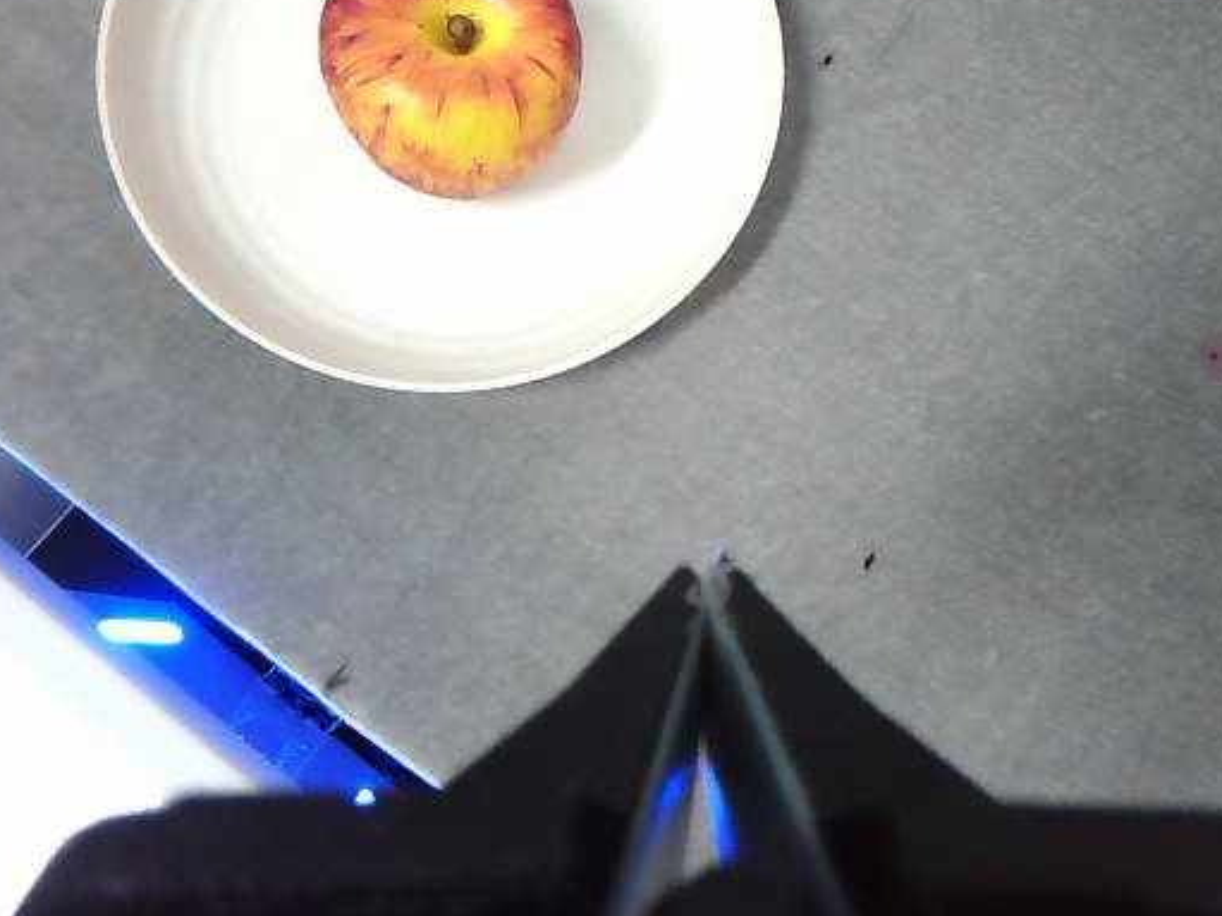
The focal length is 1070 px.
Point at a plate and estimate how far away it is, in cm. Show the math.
Pixel: (379, 283)
Edge pixels: (99, 100), (780, 100)
Apparent span = 780 − 99 = 681 px
Actual span ≈ 19.9 cm
Distance from the camera = focal length × actual span / apparent span = 1070 × 19.9 / 681 = 31.3 cm
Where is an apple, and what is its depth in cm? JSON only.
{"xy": [448, 27], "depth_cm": 28.8}
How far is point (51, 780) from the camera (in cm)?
30.4
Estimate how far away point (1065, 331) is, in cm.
34.8
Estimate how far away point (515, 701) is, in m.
0.321
